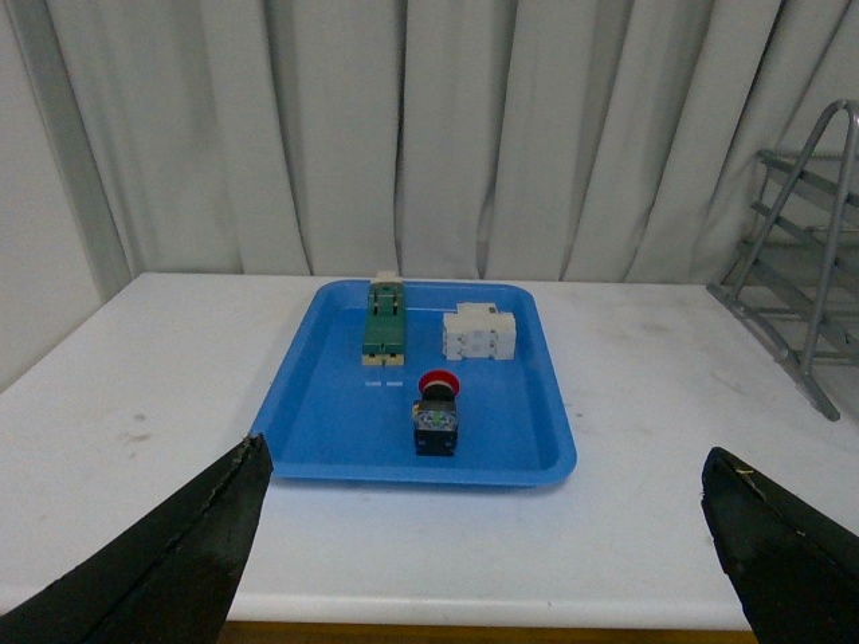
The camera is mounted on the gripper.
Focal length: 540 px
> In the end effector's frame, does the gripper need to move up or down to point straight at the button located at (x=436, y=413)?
down
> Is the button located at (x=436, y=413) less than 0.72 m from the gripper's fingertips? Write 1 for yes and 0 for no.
1
